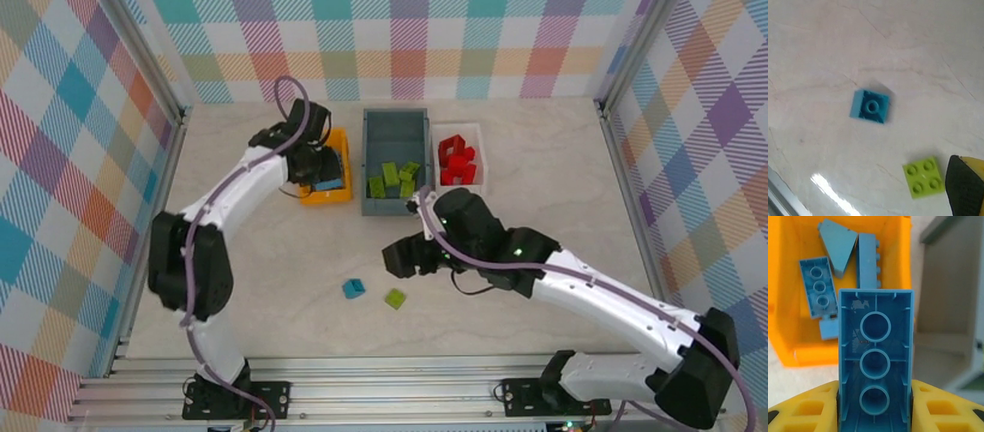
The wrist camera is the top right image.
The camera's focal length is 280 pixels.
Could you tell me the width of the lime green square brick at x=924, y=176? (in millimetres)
31
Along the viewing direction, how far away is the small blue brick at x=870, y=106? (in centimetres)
31
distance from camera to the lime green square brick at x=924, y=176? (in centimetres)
26
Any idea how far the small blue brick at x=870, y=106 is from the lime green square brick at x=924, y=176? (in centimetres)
9
